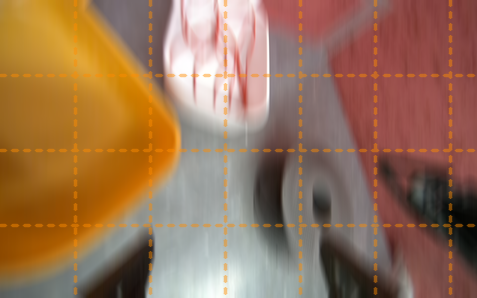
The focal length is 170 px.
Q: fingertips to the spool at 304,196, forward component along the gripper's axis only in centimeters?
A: The along-axis distance from the fingertips to the spool at 304,196 works out to 14.2 cm.
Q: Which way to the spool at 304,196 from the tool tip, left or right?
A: To reach the spool at 304,196, the hand has to go right.
